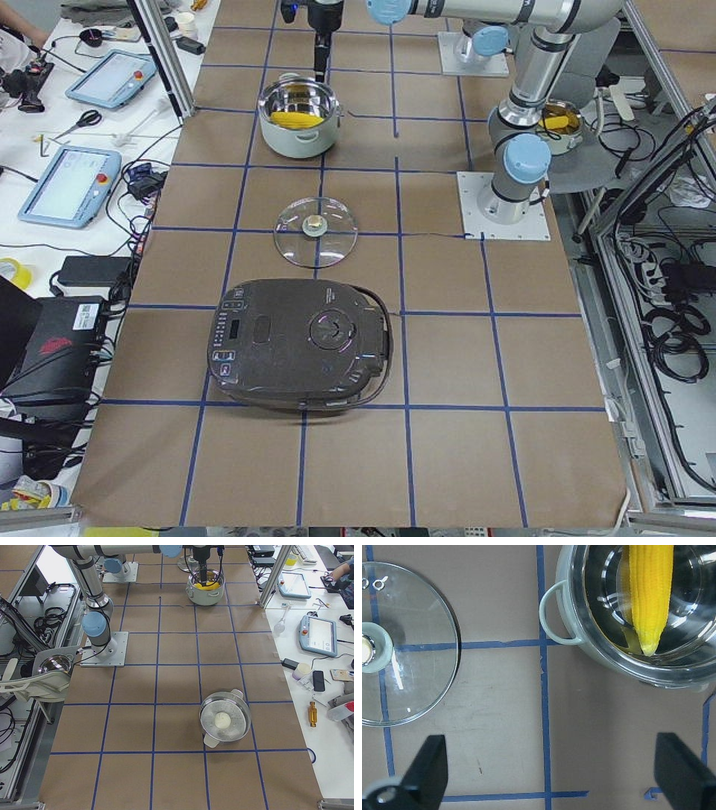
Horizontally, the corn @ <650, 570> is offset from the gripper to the right.
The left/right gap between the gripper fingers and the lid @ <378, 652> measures 21 cm to the left.
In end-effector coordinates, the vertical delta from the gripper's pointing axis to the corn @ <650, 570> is 9 cm up.
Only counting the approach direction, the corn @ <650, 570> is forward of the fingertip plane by 27 cm.
